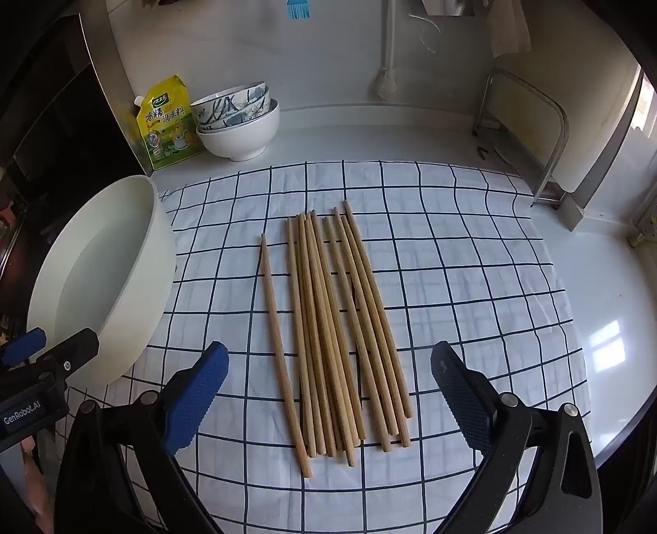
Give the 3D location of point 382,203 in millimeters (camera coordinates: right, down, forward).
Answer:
(62, -91, 286)

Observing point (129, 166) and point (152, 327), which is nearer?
point (152, 327)

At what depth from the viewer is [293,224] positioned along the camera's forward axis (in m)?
0.272

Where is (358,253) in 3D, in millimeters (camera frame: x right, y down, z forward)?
(28, -27, 246)

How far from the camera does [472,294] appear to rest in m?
0.220

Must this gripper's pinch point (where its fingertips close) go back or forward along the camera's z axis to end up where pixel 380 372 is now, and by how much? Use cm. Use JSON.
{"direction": "forward", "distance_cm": 5.8}

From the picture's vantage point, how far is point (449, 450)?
0.152 metres

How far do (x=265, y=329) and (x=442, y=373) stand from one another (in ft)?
0.525

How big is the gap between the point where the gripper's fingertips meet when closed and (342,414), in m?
0.076

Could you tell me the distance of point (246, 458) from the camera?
0.519ft

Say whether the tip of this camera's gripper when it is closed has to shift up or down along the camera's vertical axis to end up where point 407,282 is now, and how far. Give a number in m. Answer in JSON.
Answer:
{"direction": "up", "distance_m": 0.035}

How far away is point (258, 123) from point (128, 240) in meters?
0.240

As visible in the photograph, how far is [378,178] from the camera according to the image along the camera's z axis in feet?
0.938

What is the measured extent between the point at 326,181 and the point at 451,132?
0.309m

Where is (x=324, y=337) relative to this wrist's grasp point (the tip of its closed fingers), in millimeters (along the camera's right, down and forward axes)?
(-5, 10, 72)

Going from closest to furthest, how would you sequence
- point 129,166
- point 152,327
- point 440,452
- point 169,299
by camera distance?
point 440,452 < point 152,327 < point 169,299 < point 129,166

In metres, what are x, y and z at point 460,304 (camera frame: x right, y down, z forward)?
(0.124, 0.023, 0.217)

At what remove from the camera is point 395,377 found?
185mm

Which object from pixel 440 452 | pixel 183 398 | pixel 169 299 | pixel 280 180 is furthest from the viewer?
pixel 280 180

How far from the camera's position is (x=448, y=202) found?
0.924 feet

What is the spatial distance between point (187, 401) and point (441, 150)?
45.1 cm

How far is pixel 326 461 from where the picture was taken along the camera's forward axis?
0.516 ft

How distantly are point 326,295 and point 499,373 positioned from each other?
0.176m

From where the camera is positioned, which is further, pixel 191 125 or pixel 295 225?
pixel 191 125

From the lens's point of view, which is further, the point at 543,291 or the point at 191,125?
the point at 191,125

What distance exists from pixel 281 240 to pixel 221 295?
0.281 ft

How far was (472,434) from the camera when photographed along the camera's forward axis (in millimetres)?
63
